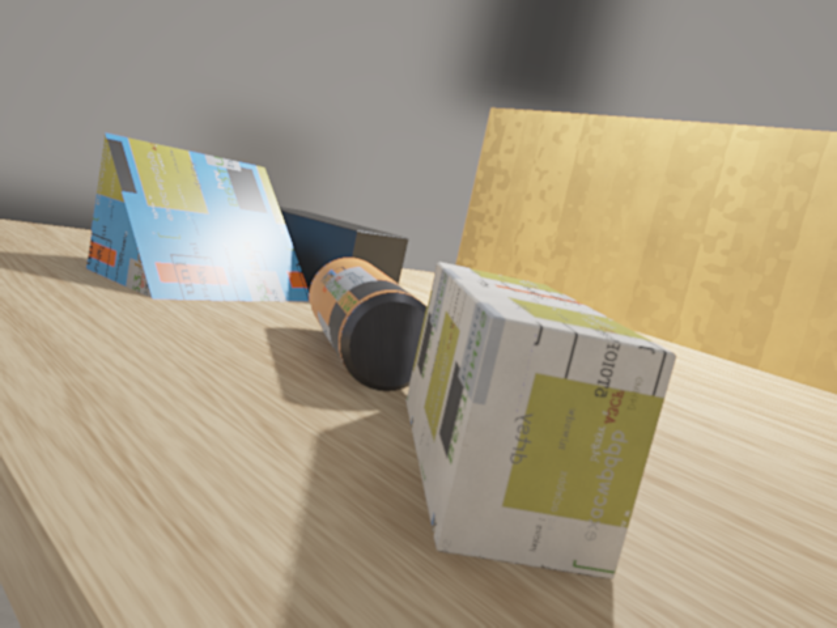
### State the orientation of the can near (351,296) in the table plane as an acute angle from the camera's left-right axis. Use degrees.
74

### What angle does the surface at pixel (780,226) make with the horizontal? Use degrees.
90

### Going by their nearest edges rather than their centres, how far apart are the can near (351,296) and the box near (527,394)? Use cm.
0.9

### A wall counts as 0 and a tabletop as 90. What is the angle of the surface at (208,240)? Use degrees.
42

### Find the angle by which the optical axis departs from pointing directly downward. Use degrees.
81

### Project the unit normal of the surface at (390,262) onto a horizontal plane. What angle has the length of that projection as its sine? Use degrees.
90

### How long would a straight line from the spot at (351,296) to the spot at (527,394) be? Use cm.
18.4

